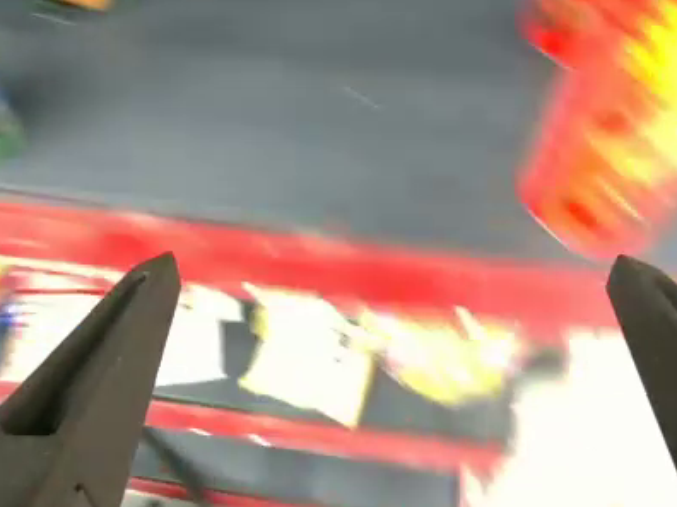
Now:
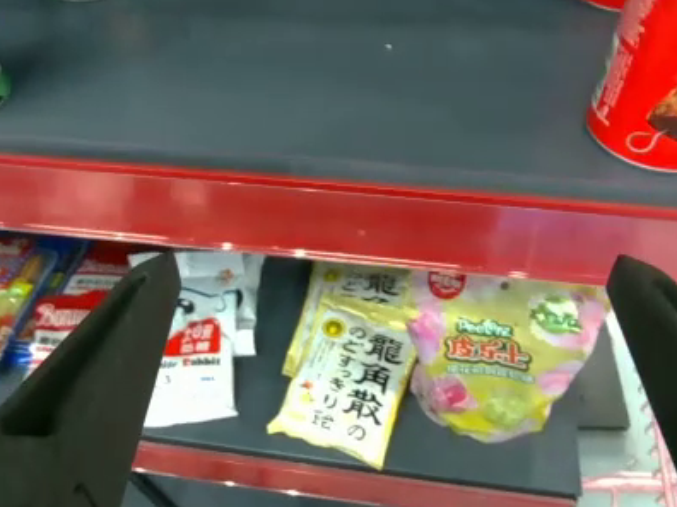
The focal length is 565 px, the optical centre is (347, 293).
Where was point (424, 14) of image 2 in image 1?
[379, 50]
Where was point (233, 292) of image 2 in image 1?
hidden
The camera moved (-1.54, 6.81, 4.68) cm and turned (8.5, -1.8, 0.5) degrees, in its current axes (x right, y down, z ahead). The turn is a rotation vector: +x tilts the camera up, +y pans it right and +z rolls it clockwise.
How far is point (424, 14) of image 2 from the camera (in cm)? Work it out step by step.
Match in image 1: (379, 50)
Lens distortion: small
Corrected for the turn = (379, 50) rotated by (-8.5, 1.8, -0.5) degrees = (393, 143)
Disparity in y = 143 - 14 = 129 px
Pixels from centre = 143 - 293 = -150 px
Depth = (focal length · move down - pixels from centre · move ahead) / disparity = (565 · 6.81 - (-150) · 4.68) / 129 = (3847.65 - (-702)) / 129 = 4549.65 / 129 = 35.3 cm
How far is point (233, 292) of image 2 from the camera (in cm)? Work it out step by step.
Match in image 1: hidden, so can't triangulate
Depth by eye ≈ 67.5 cm
